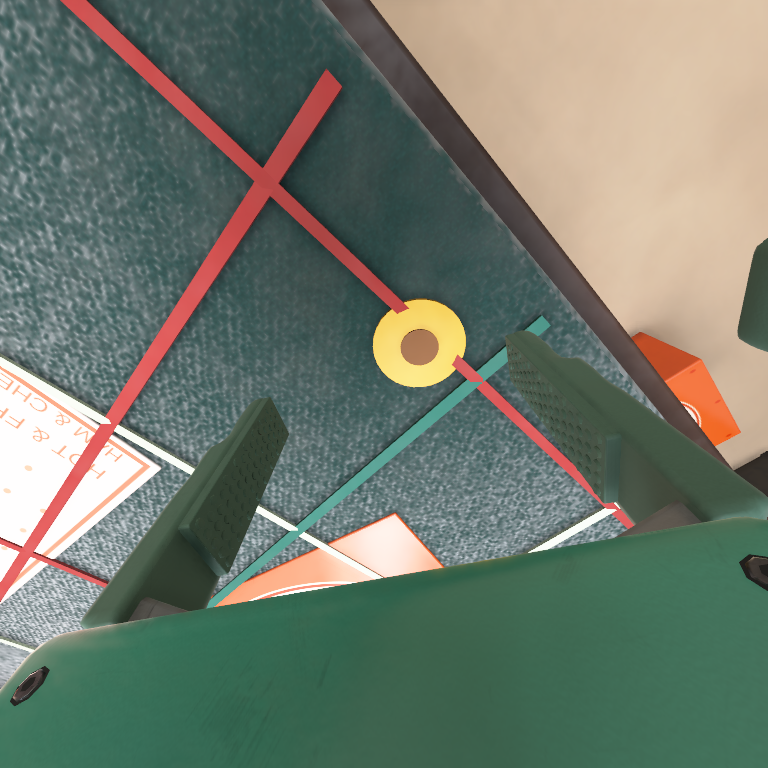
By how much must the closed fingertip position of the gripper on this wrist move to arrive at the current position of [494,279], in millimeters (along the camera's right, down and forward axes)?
(69, -69, 63)

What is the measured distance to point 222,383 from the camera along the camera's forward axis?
0.244m

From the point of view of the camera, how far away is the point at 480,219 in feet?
0.635

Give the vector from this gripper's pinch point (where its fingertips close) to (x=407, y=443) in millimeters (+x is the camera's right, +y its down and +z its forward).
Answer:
(17, 46, 117)

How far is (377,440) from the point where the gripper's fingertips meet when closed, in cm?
12.9

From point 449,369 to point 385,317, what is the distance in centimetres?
5.9

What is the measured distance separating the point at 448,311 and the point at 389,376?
0.200 ft

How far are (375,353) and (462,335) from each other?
61 mm

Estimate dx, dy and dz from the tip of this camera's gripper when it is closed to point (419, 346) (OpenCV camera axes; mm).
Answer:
(22, -28, 76)

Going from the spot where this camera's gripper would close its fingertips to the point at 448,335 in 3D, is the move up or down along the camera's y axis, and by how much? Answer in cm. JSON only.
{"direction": "up", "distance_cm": 3.5}

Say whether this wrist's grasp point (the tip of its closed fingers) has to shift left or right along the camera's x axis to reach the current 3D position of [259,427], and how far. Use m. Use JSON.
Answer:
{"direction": "left", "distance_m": 0.053}

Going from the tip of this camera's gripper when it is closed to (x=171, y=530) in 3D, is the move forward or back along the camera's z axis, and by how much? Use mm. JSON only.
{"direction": "back", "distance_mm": 61}

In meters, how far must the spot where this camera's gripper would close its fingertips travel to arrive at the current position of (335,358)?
0.098

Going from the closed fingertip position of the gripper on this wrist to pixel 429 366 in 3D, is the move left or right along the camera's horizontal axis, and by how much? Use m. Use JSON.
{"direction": "right", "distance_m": 0.030}

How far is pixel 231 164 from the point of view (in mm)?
182

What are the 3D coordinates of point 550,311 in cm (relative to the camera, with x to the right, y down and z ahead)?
(11.1, -4.8, 21.8)

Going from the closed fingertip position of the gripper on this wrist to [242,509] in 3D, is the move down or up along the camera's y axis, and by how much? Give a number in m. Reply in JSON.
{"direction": "down", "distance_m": 0.040}

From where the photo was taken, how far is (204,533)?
91 mm

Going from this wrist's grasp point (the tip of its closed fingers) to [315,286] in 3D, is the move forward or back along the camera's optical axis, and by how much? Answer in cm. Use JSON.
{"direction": "forward", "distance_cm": 6.5}

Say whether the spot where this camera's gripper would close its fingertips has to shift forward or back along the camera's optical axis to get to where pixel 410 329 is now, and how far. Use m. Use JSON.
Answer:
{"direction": "forward", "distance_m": 0.072}
